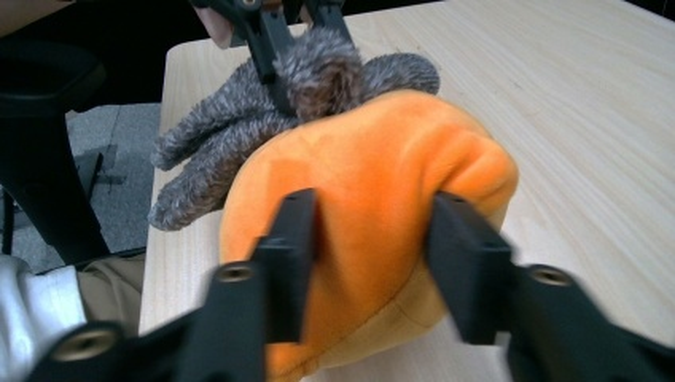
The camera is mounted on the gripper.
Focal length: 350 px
How far is the spot at pixel (91,346) from where the picture was taken?
[A] 0.053 m
[B] 0.032 m
A
Does the spot at pixel (631,241) fall at a range of less than 0.09 m from the camera?
[A] Yes
[B] No
B
I wonder if the spot at pixel (384,276) is further away from the camera than the spot at pixel (557,241).
[A] No
[B] Yes
A
I'd like to know the distance between the spot at pixel (631,241) and the spot at pixel (91,346).
[A] 0.280 m
[B] 0.181 m
A
